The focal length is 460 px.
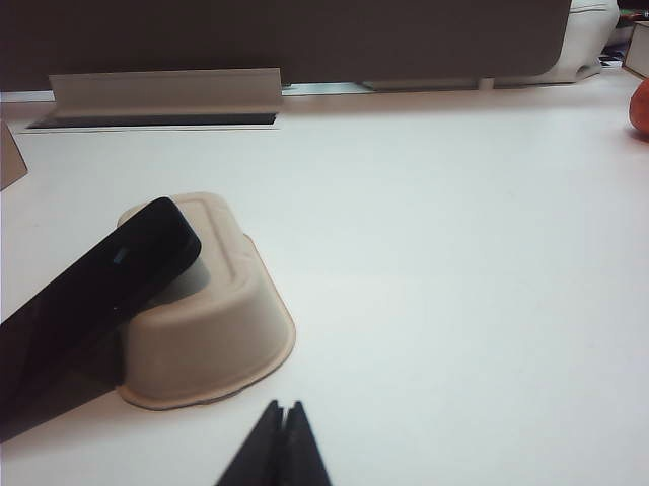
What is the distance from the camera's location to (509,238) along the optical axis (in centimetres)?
39.1

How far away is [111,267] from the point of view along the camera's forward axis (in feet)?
0.936

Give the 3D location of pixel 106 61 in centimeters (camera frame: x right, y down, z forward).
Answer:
(-36.0, -29.1, 74.7)

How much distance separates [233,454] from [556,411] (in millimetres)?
174

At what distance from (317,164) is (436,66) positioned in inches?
12.48

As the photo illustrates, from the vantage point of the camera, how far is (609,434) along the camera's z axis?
0.238m

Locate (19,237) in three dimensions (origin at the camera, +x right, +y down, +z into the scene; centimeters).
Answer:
(-28.9, -0.4, 43.1)

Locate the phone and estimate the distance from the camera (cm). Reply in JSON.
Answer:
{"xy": [97, 294], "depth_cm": 27.2}

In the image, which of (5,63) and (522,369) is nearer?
(522,369)

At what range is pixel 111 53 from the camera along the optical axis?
73.8 centimetres

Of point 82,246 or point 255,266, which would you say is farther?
point 82,246

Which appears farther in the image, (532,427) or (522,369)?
(522,369)

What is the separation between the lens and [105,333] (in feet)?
0.829

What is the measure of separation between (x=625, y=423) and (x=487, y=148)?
0.374 meters

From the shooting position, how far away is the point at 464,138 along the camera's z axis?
580mm

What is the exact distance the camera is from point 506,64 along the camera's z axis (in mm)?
714

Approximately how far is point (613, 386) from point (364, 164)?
340 mm

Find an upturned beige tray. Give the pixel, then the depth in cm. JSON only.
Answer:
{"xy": [219, 324], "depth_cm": 26.4}

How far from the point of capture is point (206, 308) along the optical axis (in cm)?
26.0
